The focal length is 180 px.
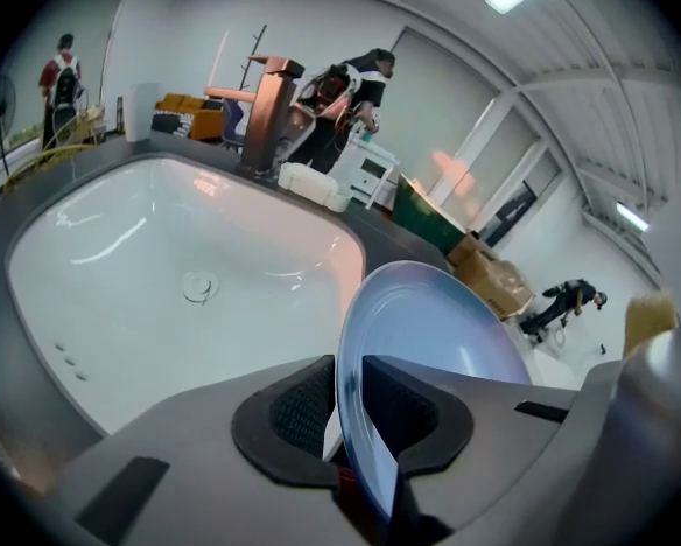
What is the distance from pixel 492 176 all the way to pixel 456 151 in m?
0.746

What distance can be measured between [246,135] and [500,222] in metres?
4.131

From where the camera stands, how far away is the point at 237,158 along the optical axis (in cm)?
26.3

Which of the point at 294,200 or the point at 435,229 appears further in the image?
the point at 435,229

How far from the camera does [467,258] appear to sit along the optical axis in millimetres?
2130

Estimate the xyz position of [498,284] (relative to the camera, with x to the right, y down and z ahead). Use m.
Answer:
(1.757, 0.132, 1.568)

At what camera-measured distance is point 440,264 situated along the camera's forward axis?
12.20 inches

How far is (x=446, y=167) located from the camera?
7.054 ft

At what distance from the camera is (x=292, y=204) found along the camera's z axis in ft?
0.802

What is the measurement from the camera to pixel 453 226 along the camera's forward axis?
1974 mm

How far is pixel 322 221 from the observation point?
0.246m

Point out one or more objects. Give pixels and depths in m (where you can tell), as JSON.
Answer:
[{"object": "basin", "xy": [145, 264]}, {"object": "copper-coloured faucet", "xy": [266, 112], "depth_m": 0.186}, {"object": "plate", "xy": [436, 334]}]

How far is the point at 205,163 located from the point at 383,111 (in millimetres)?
2658

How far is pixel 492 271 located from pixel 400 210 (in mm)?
1338

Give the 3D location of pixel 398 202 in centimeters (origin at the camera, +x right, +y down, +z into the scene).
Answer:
(72.4, -89.2, 207.6)

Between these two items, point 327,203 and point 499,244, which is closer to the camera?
point 327,203

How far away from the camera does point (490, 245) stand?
9.512 ft
